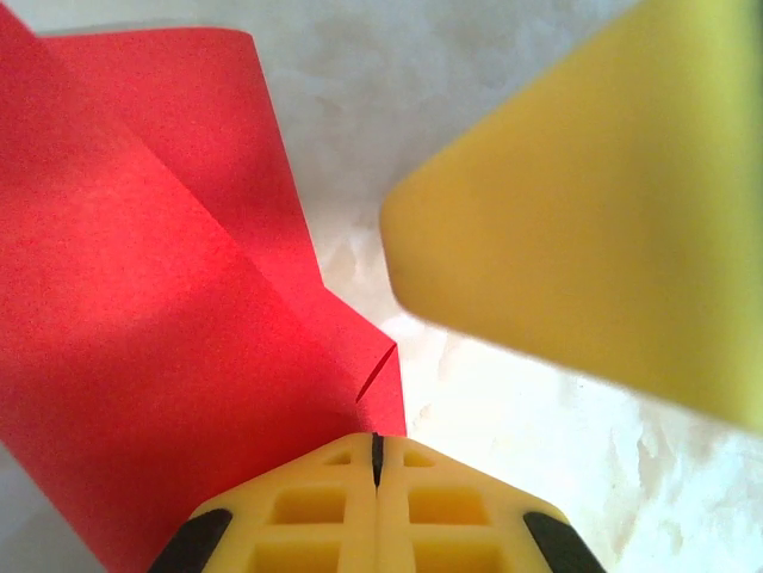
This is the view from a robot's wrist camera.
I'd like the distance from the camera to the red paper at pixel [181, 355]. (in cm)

7.5 cm

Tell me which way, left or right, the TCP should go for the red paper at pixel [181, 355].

Left

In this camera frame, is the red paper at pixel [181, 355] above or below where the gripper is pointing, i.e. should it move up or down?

Up

